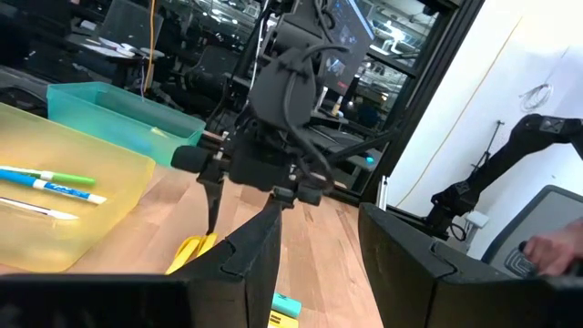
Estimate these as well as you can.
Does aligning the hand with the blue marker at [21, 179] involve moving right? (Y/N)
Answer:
N
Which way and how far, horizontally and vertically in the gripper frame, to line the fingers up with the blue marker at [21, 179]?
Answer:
33.9 centimeters left / 7.8 centimeters down
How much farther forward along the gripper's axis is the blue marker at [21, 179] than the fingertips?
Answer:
22.7 centimeters
